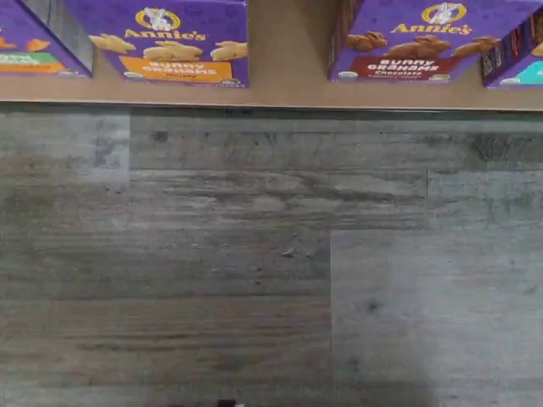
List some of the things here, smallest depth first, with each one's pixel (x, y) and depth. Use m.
- purple cracker box: [187, 41], 0.442 m
- purple cracker box: [37, 36], 0.444 m
- purple cracker box: [422, 41], 0.462 m
- purple cracker box: [517, 61], 0.512 m

